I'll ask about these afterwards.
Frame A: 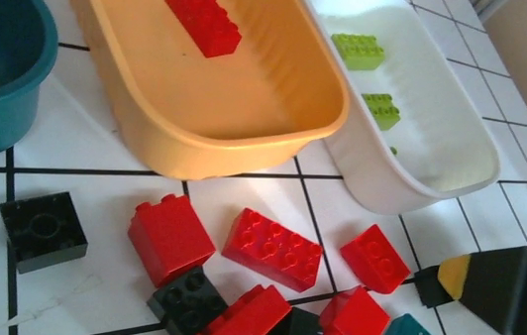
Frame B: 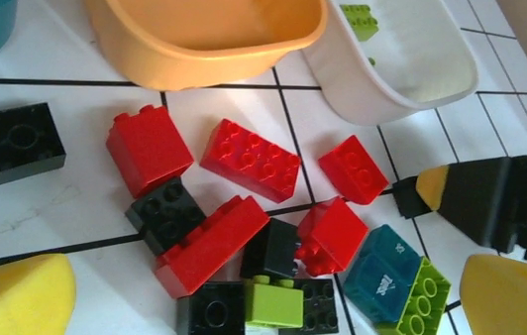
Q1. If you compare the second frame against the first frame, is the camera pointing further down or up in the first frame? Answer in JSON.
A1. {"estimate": "up"}

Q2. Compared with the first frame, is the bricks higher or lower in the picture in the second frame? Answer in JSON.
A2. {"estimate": "higher"}

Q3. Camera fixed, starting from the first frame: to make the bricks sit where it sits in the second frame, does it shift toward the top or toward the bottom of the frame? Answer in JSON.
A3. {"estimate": "toward the top"}

